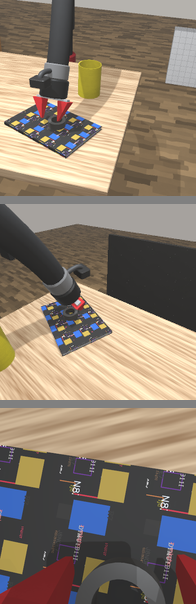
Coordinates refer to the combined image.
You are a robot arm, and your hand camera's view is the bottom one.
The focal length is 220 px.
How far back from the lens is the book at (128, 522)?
roughly 141 millimeters

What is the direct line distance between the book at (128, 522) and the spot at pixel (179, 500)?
roughly 35 millimeters

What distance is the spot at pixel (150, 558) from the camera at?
roughly 137 millimeters

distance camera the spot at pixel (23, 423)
roughly 172 millimeters

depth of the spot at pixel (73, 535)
roughly 148 millimeters

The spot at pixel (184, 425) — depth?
roughly 147 millimeters

